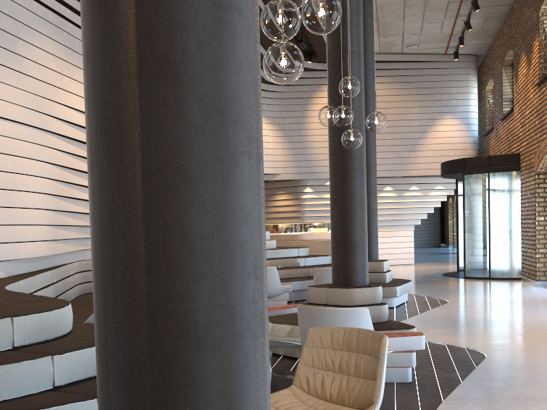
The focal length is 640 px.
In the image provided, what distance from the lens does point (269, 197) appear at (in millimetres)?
19982

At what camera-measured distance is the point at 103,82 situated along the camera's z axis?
1.25 metres

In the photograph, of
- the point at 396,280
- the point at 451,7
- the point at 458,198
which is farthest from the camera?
the point at 458,198

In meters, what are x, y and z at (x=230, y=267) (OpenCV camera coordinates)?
(-0.08, 0.12, 1.24)

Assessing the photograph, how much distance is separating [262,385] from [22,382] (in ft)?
6.88

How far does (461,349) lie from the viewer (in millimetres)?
6641

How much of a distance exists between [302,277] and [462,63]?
10258mm

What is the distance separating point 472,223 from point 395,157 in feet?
15.3

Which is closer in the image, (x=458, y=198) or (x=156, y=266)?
(x=156, y=266)

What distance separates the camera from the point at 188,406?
3.90ft

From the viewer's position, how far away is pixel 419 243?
35347mm

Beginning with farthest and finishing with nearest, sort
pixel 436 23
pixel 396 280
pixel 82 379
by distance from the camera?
pixel 436 23 → pixel 396 280 → pixel 82 379

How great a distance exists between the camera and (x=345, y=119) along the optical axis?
519 cm

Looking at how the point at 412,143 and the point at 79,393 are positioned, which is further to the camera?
the point at 412,143

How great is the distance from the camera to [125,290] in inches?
47.8

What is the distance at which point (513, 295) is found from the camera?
11334 millimetres

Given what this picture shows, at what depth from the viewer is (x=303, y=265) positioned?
12.3 metres

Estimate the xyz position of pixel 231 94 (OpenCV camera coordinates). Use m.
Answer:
(-0.08, -0.21, 1.26)

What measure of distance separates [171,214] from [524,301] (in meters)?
10.2

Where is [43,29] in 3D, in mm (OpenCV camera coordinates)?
(-2614, -1983, 7357)

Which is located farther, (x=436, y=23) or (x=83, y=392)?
(x=436, y=23)

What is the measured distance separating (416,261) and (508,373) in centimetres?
1660

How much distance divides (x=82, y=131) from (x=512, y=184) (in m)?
9.75
